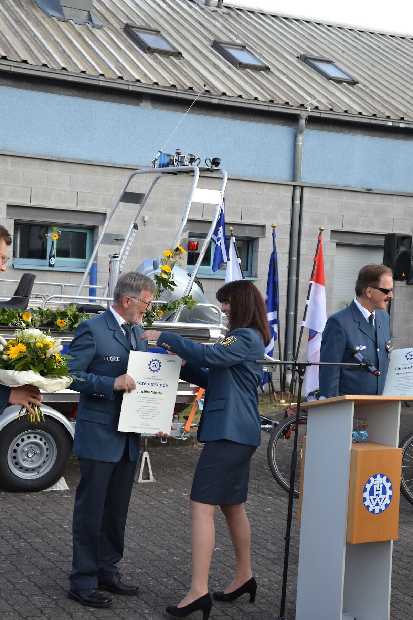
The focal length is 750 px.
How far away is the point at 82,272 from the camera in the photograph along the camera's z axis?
13180mm

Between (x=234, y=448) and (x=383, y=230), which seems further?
(x=383, y=230)

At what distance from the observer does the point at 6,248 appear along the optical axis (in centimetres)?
415

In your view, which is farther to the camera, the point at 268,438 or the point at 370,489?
the point at 268,438

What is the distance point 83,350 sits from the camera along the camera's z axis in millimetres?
4371

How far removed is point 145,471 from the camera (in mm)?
7770

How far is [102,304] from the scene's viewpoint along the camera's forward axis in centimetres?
856

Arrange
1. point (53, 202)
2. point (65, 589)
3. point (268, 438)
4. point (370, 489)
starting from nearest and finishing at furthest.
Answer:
point (370, 489) → point (65, 589) → point (268, 438) → point (53, 202)

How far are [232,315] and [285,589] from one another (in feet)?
5.19

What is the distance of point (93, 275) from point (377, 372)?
837cm

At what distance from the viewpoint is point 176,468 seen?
8.14m

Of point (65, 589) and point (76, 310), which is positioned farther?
point (76, 310)

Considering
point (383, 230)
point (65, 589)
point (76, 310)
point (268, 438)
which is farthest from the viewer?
point (383, 230)

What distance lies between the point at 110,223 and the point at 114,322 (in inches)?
354

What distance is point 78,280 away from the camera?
13.3 m

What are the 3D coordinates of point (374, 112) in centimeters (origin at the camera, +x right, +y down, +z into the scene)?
(341, -400, 1520)

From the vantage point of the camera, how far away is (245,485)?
14.4 ft

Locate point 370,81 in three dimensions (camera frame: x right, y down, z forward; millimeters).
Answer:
(3671, -5104, 16828)

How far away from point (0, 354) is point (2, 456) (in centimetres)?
290

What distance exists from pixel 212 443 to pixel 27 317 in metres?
2.66

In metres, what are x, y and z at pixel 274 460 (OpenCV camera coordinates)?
(0.67, 1.49, 7.46)

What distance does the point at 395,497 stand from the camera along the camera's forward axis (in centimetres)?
399

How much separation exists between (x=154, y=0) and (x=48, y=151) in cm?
645
